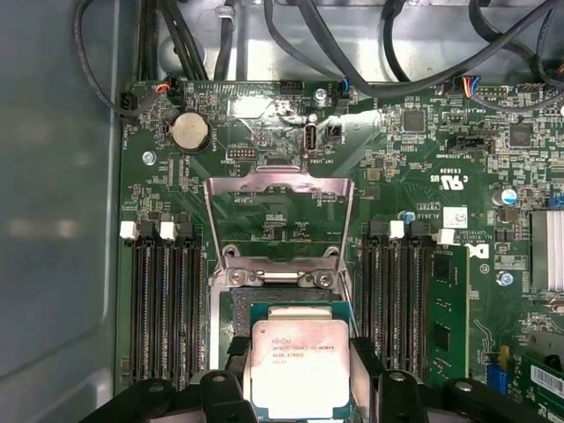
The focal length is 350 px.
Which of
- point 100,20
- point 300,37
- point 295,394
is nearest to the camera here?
point 295,394

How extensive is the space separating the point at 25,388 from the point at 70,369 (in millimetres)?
27

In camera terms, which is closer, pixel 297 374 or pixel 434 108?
pixel 297 374

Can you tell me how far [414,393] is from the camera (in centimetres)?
10.1

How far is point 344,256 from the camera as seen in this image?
0.620 ft

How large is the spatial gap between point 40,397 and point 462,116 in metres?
0.239

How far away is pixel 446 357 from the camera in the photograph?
166mm

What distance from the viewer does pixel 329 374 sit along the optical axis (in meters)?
0.154

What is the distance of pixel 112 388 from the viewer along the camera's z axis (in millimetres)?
189

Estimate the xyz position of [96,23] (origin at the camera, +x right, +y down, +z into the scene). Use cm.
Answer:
(-9.1, -9.5, 17.2)

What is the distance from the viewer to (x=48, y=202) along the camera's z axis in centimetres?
14.0

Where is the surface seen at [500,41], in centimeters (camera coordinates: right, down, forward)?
(11.2, -8.8, 17.5)

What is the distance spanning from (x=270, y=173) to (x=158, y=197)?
0.063 meters

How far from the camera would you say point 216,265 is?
0.622 ft

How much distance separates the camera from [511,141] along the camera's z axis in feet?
0.622

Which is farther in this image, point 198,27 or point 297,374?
point 198,27

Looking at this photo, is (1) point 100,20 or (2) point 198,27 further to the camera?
(2) point 198,27

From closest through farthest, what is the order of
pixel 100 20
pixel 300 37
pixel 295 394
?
pixel 295 394, pixel 100 20, pixel 300 37

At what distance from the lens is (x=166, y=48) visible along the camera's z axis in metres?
0.211

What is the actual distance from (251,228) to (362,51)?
12.4 centimetres

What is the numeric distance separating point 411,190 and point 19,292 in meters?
0.183

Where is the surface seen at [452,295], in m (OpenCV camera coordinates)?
(0.081, 0.038, 0.163)

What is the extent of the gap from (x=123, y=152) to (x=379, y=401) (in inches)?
6.84
